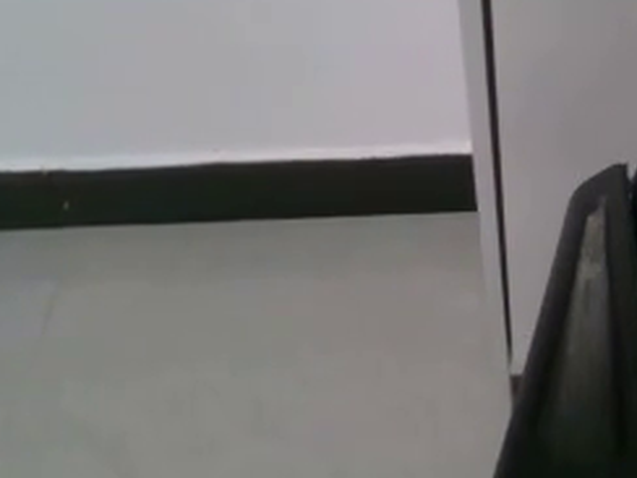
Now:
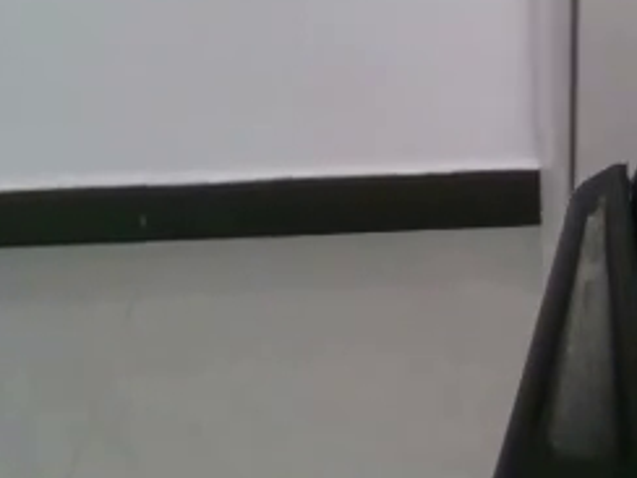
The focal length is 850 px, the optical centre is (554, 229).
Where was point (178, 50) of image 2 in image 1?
[80, 27]
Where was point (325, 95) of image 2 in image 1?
[248, 75]
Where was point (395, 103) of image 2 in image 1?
[328, 83]
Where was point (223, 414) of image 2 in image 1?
[144, 422]
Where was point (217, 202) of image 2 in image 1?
[140, 188]
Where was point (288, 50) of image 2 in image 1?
[203, 27]
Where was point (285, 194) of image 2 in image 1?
[214, 180]
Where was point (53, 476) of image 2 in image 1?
out of view
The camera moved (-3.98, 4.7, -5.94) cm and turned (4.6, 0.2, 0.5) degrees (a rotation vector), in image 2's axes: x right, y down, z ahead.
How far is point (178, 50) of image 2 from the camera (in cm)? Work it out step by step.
Match in image 1: (80, 27)
Lens distortion: small
With the camera's turn undone = (80, 27) rotated by (-4.6, -0.2, -0.5) degrees = (82, 102)
Shift in x = 82 - 178 = -96 px
Pixels from centre = 82 - 554 = -472 px
Depth = (focal length · move right - pixels from centre · move ahead) / shift = (850 · (-3.98) - (-472) · (-5.94)) / (-96) = (-3383 - 2803.68) / (-96) = -6186.68 / (-96) = 64.4 cm
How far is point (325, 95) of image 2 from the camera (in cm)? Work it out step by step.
Match in image 1: (248, 75)
Lens distortion: small
With the camera's turn undone = (248, 75) rotated by (-4.6, -0.2, -0.5) degrees = (247, 147)
Shift in x = 247 - 325 = -78 px
Pixels from centre = 247 - 554 = -307 px
Depth = (focal length · move right - pixels from centre · move ahead) / shift = (850 · (-3.98) - (-307) · (-5.94)) / (-78) = (-3383 - 1823.58) / (-78) = -5206.58 / (-78) = 66.8 cm
